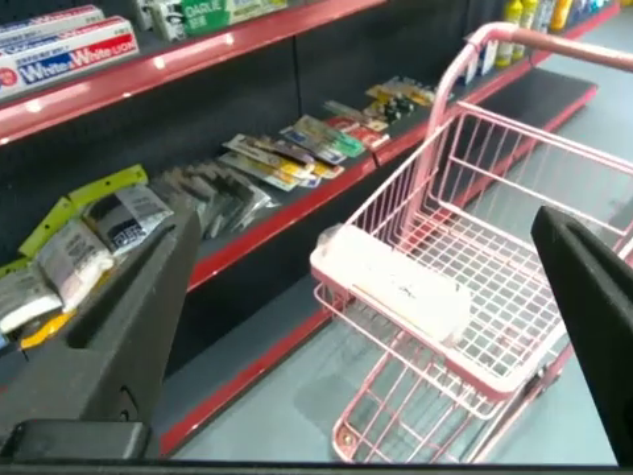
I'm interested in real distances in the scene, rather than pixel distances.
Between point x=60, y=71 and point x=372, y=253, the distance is 19 inches.
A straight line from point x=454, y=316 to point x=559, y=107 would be 67 inches long.
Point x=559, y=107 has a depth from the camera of 71 inches.
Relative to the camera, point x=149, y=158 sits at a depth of 40 inches.
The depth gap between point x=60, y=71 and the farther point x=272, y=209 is 16 inches.
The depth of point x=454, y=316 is 20 inches.
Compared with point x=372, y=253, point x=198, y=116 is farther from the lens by 19 inches.
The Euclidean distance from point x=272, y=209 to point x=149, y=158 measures 12 inches.
